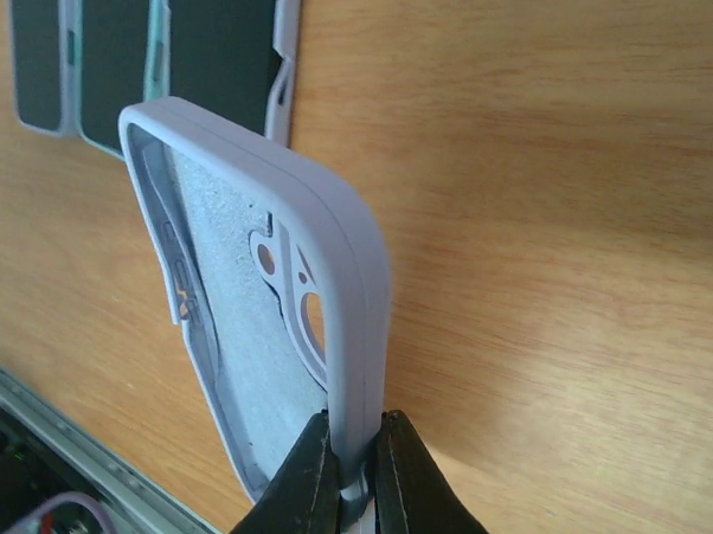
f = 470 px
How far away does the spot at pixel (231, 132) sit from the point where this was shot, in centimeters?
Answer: Roughly 8.0 cm.
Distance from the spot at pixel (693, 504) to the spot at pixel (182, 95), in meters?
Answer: Roughly 0.253 m.
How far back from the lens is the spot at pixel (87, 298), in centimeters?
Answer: Roughly 33.2 cm.
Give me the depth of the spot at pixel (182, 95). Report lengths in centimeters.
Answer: Roughly 22.1 cm.
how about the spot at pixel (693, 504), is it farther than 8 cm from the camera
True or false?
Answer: True.
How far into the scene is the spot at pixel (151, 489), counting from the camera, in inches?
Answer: Roughly 12.9 in.
